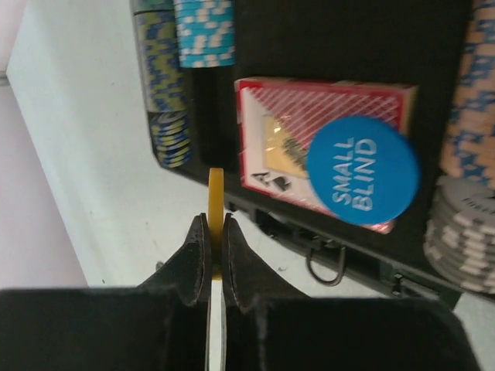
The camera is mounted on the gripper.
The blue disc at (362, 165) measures five centimetres across.
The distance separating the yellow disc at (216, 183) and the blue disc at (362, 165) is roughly six centimetres.
